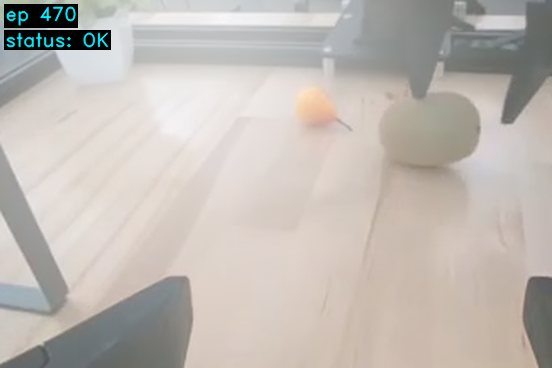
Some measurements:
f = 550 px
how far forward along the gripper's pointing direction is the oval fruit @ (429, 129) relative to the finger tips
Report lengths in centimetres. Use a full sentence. Along the gripper's pointing direction, the oval fruit @ (429, 129) lies ahead of the fingertips by 27.3 cm.
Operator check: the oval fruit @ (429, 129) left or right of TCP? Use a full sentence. With the gripper as reference, the oval fruit @ (429, 129) sits to the right.
